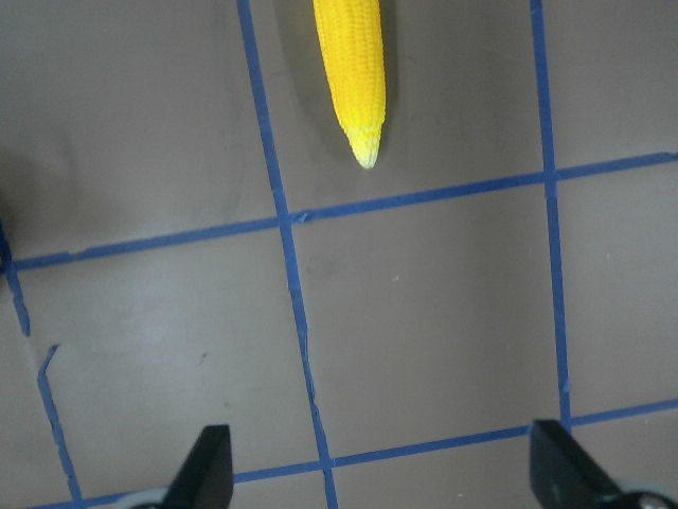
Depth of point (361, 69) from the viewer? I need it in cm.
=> About 36.6 cm
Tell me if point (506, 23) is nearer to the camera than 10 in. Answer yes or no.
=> No
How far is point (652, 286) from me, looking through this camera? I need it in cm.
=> About 45.8 cm
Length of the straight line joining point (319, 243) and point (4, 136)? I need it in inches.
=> About 10.9 in
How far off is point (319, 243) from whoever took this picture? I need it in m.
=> About 0.437 m
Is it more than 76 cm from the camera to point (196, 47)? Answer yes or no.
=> No
